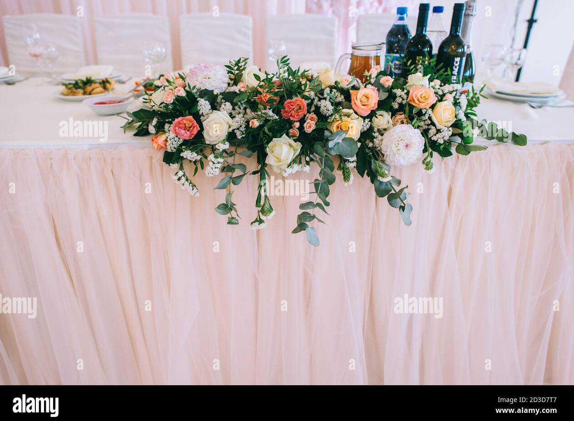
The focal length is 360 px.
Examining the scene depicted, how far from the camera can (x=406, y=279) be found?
1.03 m

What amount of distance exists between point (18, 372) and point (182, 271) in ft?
2.09

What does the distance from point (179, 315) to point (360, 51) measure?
897mm

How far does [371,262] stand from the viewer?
104cm

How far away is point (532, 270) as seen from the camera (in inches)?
41.9

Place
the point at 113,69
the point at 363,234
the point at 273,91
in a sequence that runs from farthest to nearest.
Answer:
1. the point at 113,69
2. the point at 363,234
3. the point at 273,91

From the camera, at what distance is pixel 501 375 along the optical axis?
3.72 feet

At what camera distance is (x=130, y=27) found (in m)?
2.06

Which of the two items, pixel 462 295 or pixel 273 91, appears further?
pixel 462 295

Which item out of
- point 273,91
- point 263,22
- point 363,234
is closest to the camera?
point 273,91

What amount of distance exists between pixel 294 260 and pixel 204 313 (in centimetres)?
31

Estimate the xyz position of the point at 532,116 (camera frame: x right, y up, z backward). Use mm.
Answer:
(738, 285, -1103)

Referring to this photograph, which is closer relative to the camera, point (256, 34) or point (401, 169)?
point (401, 169)

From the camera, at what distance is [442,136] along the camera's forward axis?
0.83m

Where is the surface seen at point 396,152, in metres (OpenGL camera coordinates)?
(0.24, 0.13, -0.79)

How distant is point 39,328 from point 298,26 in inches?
72.6

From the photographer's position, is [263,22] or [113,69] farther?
[263,22]

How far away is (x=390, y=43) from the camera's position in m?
1.22

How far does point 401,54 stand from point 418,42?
92mm

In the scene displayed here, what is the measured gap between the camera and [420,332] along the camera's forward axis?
1108 mm

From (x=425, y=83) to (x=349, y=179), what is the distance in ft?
0.95

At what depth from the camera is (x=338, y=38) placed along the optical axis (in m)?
2.83

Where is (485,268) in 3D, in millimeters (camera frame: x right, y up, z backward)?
(568, -166, -1046)
